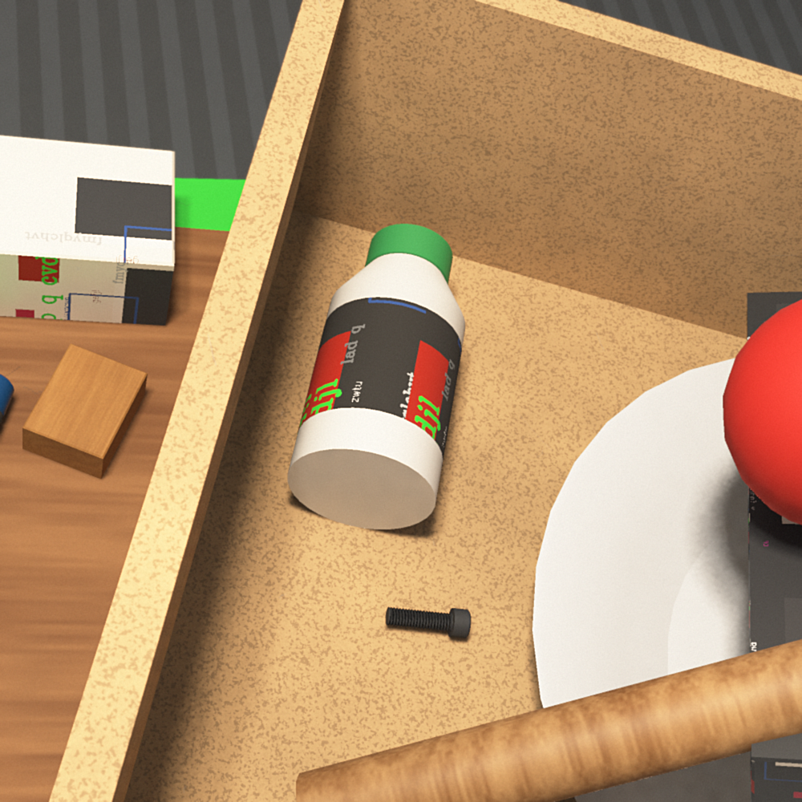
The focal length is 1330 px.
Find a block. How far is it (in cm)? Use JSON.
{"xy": [84, 411], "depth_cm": 42.4}
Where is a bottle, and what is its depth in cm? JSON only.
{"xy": [382, 387], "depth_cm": 41.2}
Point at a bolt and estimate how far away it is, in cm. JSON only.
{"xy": [432, 620], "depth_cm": 41.9}
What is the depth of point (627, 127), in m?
0.443
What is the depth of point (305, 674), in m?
0.407
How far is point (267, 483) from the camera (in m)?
0.439
